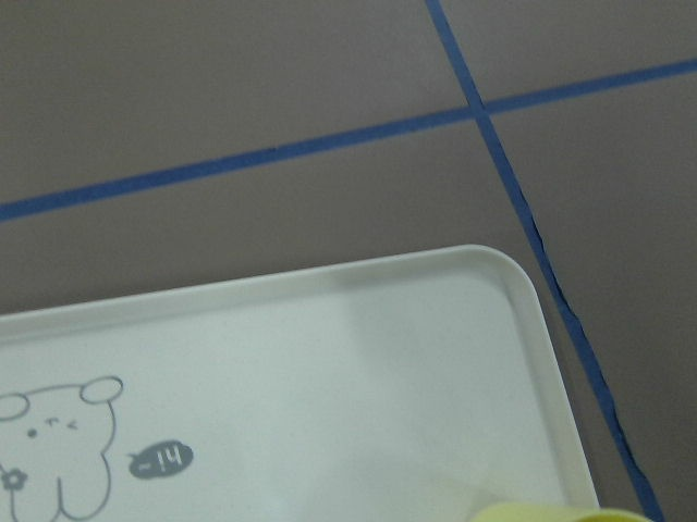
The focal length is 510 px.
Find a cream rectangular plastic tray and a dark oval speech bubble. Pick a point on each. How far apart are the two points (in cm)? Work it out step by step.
Cream rectangular plastic tray: pixel (388, 388), depth ≈ 26.3 cm
Dark oval speech bubble: pixel (166, 459), depth ≈ 23.8 cm
Offset in the image plane ≈ 11.0 cm
Depth offset = 26.3 − 23.8 = 2.5 cm
Distance = √(offset in the image plane² + depth offset²) = √(11.0² + 2.5²) = 11.3 cm
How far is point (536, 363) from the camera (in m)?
0.277
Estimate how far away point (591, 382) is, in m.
0.282
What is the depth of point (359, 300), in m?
0.274
